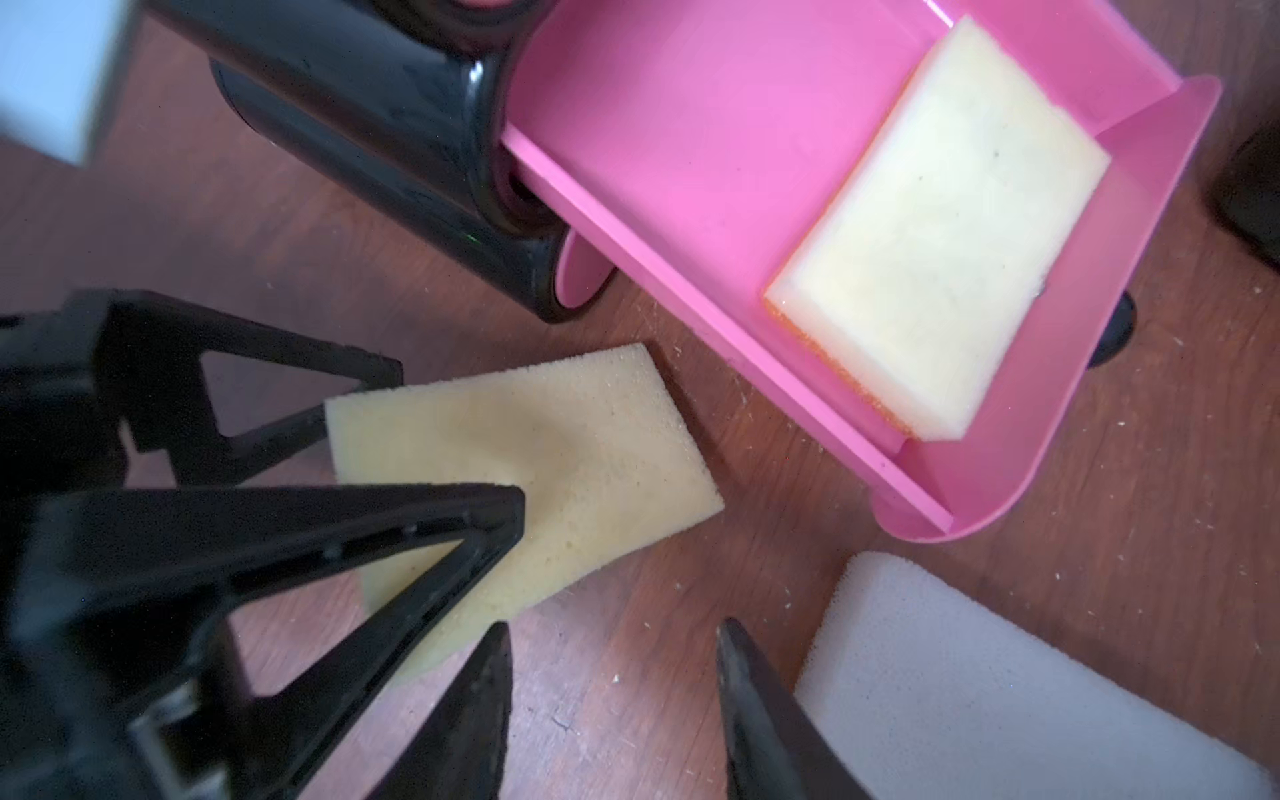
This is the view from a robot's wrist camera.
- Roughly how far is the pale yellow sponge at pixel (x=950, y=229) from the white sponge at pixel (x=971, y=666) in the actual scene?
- Approximately 5.1 inches.
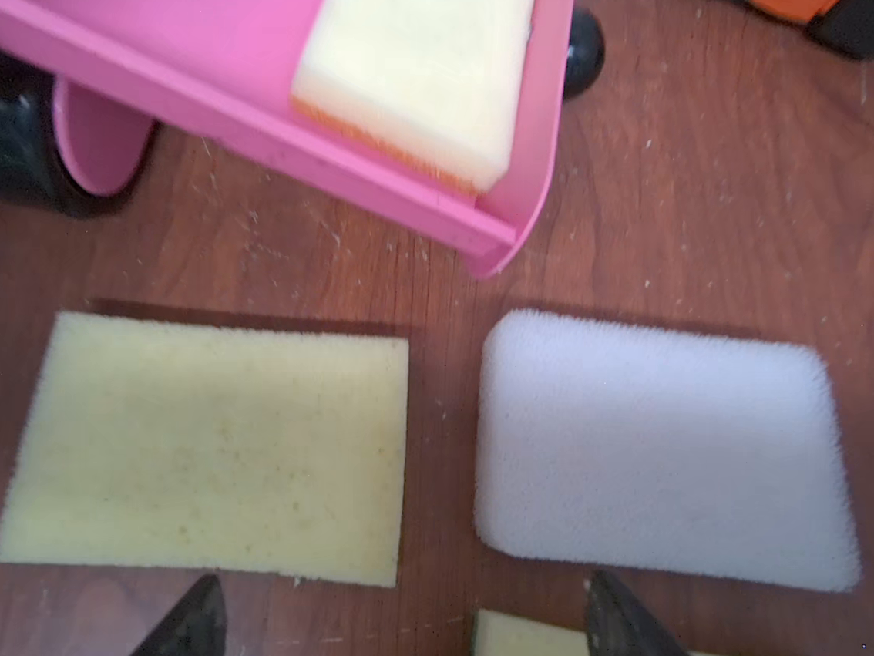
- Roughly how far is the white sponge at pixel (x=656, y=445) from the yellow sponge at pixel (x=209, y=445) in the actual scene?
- Approximately 5.7 inches.
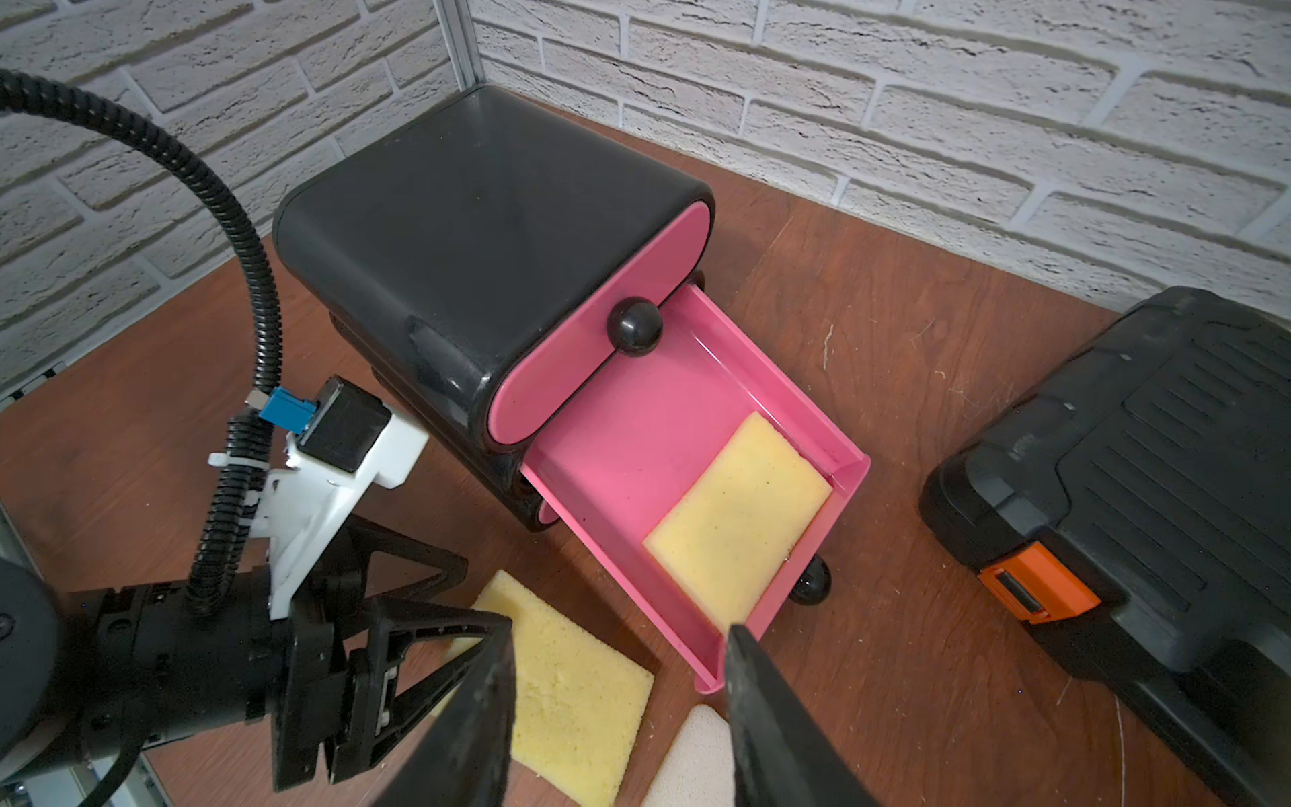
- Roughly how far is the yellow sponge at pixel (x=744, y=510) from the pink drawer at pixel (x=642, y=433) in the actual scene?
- Approximately 3.2 inches.
